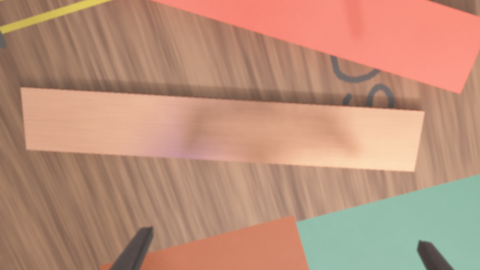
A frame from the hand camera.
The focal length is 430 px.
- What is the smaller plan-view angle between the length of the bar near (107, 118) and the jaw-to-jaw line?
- 1°.
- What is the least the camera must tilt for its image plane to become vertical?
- 74°.
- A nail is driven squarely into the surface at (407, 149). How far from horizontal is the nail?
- 90°.
